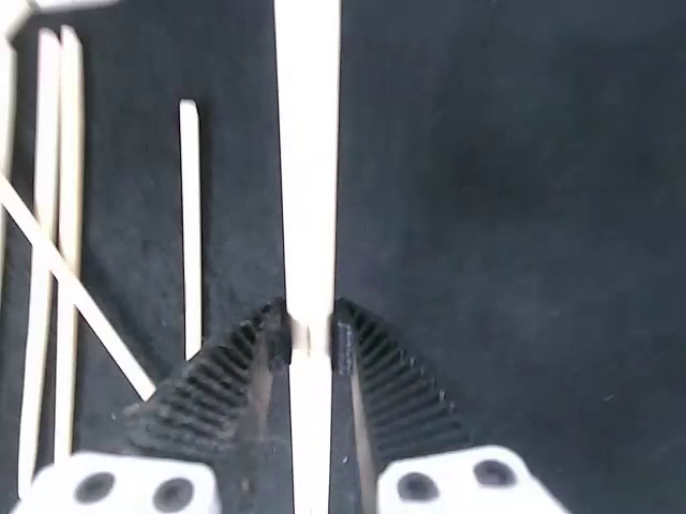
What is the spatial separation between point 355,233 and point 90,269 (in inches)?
4.31

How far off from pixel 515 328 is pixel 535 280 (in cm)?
2.2

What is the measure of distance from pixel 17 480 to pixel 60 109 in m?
0.163

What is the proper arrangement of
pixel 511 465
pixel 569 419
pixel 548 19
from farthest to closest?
pixel 569 419 → pixel 548 19 → pixel 511 465

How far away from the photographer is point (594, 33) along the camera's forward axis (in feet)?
0.608

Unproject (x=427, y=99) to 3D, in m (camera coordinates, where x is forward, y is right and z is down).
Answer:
(0.189, 0.035, -0.059)

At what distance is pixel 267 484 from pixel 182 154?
5.79 inches

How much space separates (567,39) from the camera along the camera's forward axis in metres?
0.186

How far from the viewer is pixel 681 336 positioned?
208 mm

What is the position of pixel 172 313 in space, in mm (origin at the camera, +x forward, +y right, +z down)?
(204, -69, 27)

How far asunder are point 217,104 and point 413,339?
0.125 metres

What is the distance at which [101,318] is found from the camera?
0.203 metres

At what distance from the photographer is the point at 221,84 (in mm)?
187

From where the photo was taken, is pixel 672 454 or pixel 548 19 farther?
pixel 672 454

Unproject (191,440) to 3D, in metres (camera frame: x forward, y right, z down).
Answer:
(0.083, -0.025, 0.032)

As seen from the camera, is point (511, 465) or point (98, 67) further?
point (98, 67)

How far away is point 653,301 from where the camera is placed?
8.13 inches

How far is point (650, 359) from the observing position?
211mm

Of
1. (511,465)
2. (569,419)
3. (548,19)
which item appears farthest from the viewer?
(569,419)

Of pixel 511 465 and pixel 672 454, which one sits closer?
pixel 511 465

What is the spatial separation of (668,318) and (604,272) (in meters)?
0.036

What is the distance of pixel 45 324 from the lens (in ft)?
0.663

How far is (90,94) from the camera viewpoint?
0.188m
